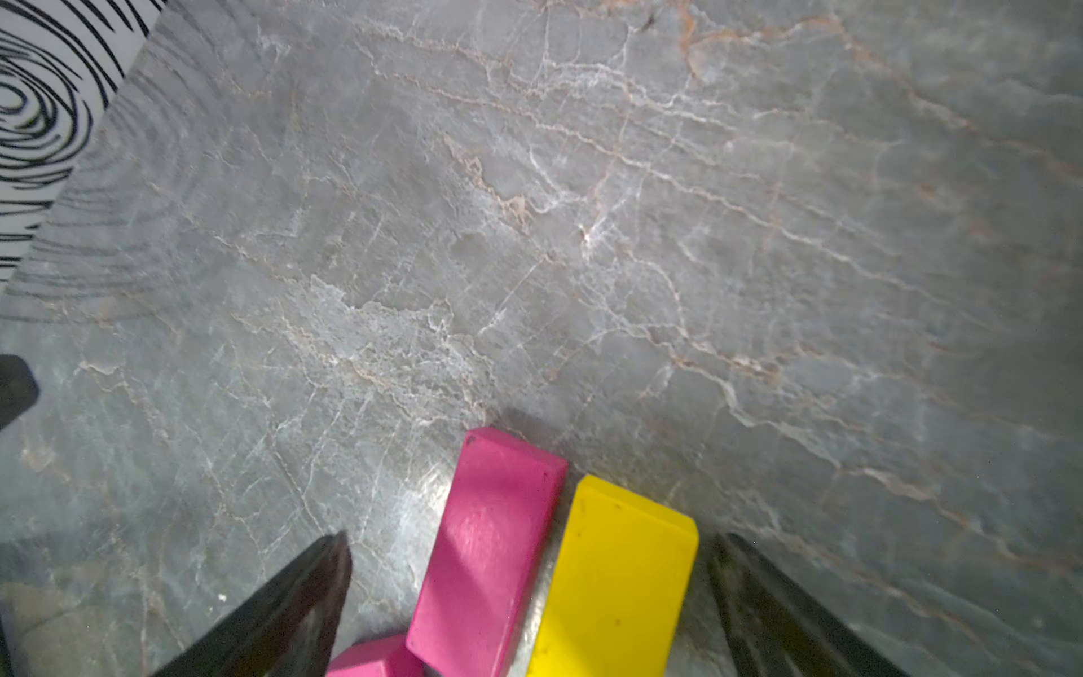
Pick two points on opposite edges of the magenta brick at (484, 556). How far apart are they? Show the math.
True size ≈ 3.0 cm
Edges: (435, 542), (536, 572)
Size in the image = sqrt((536 - 435)^2 + (572 - 542)^2) = 105 px
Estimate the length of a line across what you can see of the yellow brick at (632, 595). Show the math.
True size ≈ 3.1 cm
Edges: (553, 574), (681, 609)
Size in the image = sqrt((681 - 553)^2 + (609 - 574)^2) = 133 px
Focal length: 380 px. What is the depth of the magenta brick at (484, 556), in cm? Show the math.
Distance from the camera = focal length * true size / size in the image = 380 * 3.0 / 105 = 10.9 cm
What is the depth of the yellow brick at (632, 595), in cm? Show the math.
Distance from the camera = focal length * true size / size in the image = 380 * 3.1 / 133 = 8.9 cm
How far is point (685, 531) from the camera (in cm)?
8.9
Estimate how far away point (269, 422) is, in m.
0.15
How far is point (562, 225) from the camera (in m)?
0.12
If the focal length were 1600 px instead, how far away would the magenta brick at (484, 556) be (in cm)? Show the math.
Distance from the camera = focal length * true size / size in the image = 1600 * 3.0 / 105 = 45.7 cm
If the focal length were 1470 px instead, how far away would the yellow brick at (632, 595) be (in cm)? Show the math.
Distance from the camera = focal length * true size / size in the image = 1470 * 3.1 / 133 = 34.3 cm
